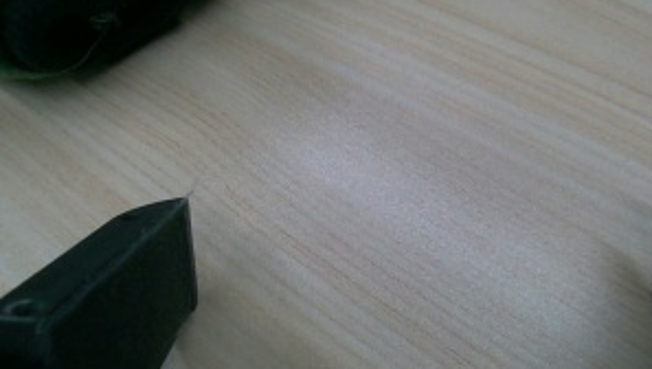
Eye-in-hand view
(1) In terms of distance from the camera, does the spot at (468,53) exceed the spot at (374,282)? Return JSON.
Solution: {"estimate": true}
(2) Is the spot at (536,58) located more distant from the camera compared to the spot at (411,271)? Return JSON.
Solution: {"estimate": true}
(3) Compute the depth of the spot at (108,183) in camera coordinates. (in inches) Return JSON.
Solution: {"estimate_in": 4.5}
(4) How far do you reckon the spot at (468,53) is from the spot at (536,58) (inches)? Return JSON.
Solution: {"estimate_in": 0.7}
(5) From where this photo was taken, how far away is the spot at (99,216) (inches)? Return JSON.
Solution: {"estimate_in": 4.4}
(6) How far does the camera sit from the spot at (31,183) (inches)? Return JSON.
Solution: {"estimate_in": 4.6}
